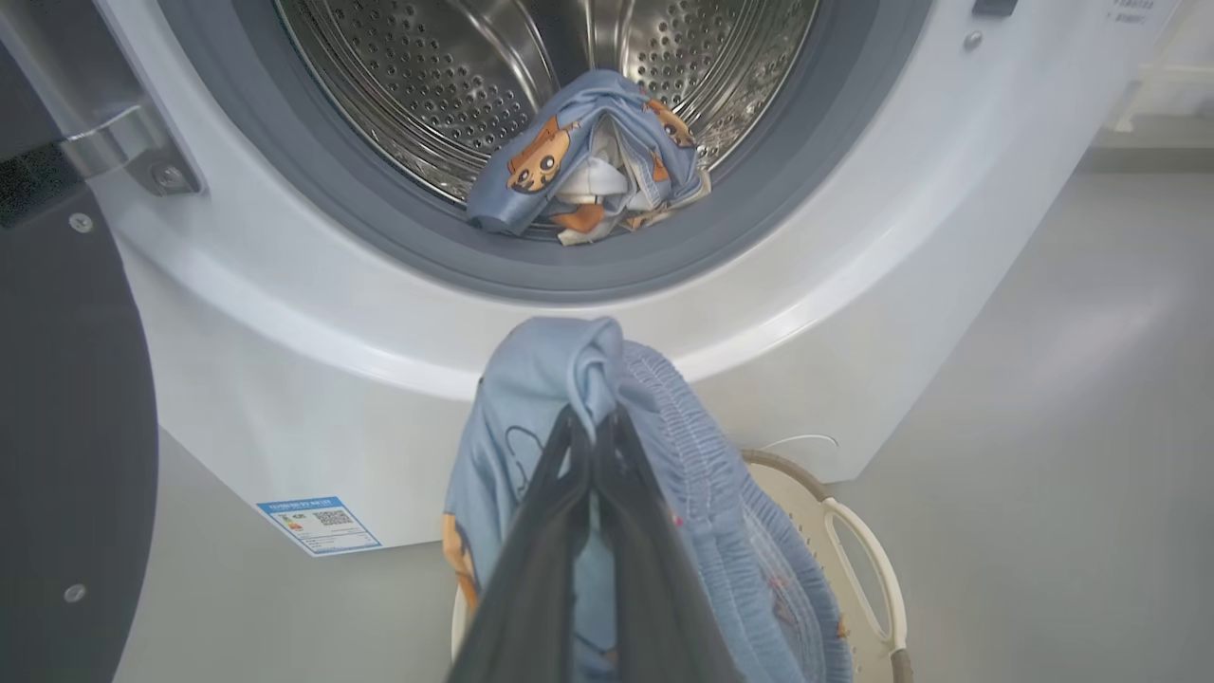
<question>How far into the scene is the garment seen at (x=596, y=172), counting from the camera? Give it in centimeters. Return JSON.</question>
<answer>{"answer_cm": 28.9}</answer>
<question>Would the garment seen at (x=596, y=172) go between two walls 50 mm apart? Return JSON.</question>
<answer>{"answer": false}</answer>
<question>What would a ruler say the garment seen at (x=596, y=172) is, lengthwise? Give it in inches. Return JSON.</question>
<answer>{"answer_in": 5.8}</answer>
